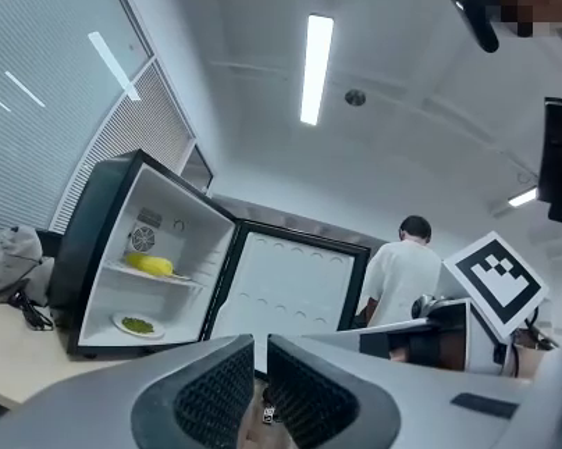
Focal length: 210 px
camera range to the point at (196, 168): 270.5 cm
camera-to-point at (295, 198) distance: 327.5 cm
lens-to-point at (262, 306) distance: 58.9 cm
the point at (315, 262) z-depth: 60.9 cm
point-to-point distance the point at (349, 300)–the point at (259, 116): 330.1 cm
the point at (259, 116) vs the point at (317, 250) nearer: The point at (317, 250)
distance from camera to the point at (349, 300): 55.0 cm
